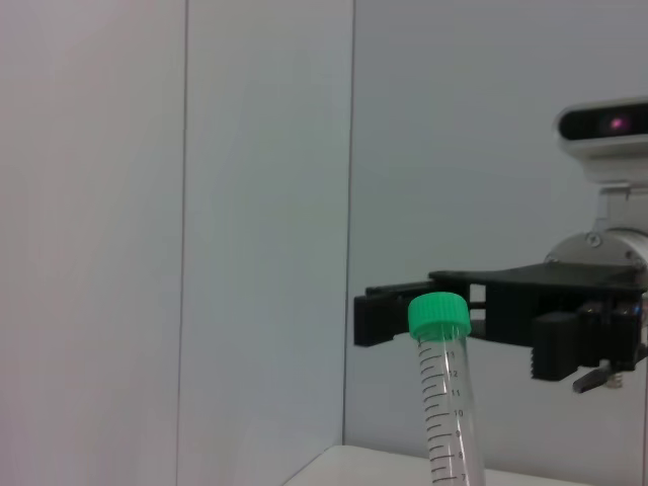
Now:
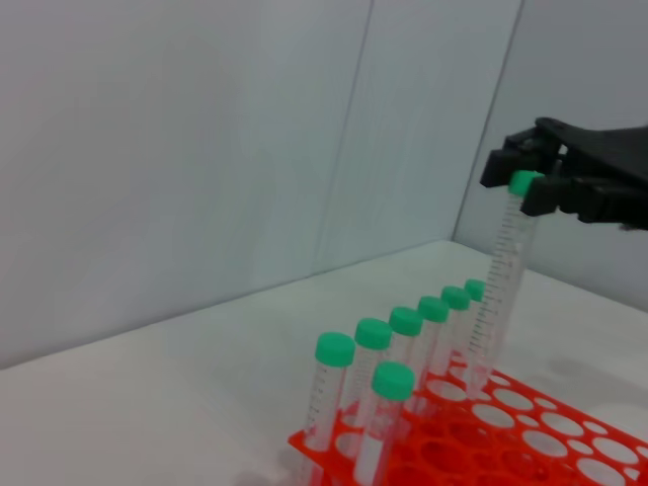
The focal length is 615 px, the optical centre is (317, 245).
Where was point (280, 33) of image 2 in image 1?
[63, 276]
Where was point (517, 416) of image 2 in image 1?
out of view
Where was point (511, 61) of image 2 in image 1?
[356, 235]
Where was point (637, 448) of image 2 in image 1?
out of view
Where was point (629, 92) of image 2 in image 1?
[480, 247]
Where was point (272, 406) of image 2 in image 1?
out of view
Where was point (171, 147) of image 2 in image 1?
out of view
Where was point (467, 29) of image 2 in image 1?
[303, 215]
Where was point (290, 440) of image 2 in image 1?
out of view
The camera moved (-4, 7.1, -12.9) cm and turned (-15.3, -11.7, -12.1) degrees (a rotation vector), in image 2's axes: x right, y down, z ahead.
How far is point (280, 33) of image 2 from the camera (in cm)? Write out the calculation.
Same point in image 1: (63, 276)
Lens distortion: small
Corrected for the turn = (63, 276) rotated by (15.3, 11.7, 12.1) degrees = (211, 73)
Disparity in x = 211 - 280 = -69 px
Pixels from centre = 211 - 317 = -106 px
Depth = (focal length * move right - pixels from centre * move ahead) / disparity = (615 * (-4) - (-106) * (-12.9)) / (-69) = (-2460 - 1367.4) / (-69) = -3827.4 / (-69) = 55.5 cm
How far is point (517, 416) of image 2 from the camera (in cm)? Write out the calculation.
Same point in image 1: out of view, so can't triangulate
Depth ~ 42.5 cm
